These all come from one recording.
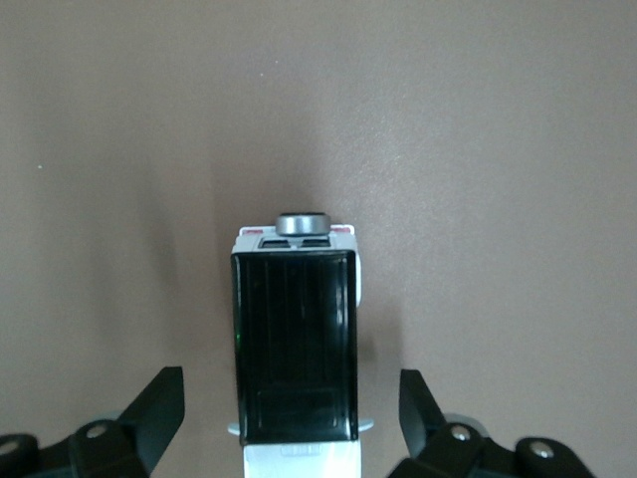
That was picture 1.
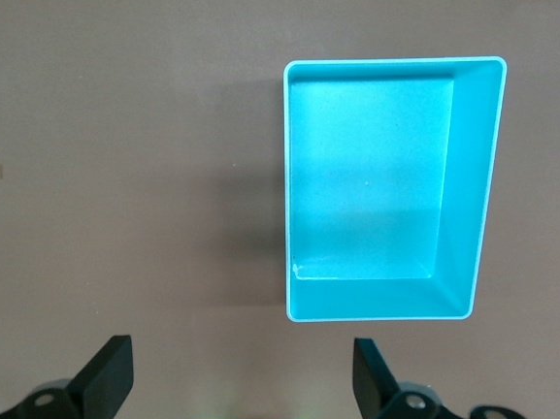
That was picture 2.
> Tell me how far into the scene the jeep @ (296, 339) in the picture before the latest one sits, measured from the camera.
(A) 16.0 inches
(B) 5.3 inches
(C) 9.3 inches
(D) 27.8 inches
(B)
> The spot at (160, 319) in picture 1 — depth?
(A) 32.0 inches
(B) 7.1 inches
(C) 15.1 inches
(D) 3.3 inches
(B)
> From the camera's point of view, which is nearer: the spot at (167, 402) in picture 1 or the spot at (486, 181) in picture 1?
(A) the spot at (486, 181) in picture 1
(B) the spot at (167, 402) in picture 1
(B)
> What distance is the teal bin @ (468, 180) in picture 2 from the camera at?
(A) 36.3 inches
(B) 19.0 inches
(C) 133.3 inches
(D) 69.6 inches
(B)
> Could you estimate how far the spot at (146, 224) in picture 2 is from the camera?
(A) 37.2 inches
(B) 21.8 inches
(B)
